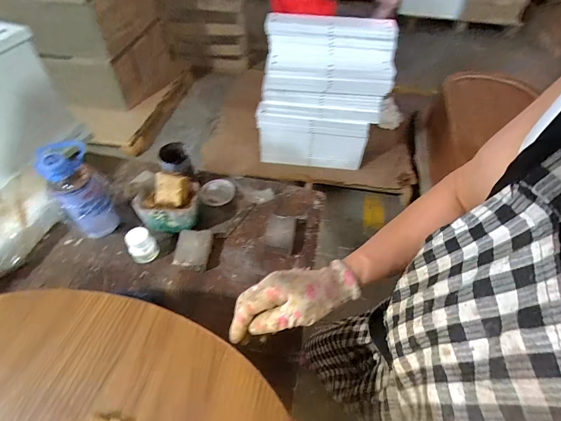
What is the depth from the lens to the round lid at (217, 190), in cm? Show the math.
Opposite edges: (199, 192), (235, 192)
Real size parallel to the image plane ~ 7.4 cm
Size in the image = 235 - 199 = 36 px
Focal length ~ 300 px
Distance = focal length * real size / size in the image = 300 * 7.4 / 36 = 61.7 cm
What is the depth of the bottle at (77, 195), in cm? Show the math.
Opposite edges: (50, 144), (106, 235)
Real size parallel to the image plane ~ 17.9 cm
Size in the image = sqrt((106 - 50)**2 + (235 - 144)**2) = 107 px
Distance = focal length * real size / size in the image = 300 * 17.9 / 107 = 50.2 cm
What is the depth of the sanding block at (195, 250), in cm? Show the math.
Opposite edges: (193, 230), (193, 270)
Real size parallel to the image plane ~ 6.8 cm
Size in the image = 270 - 230 = 40 px
Distance = focal length * real size / size in the image = 300 * 6.8 / 40 = 51.0 cm
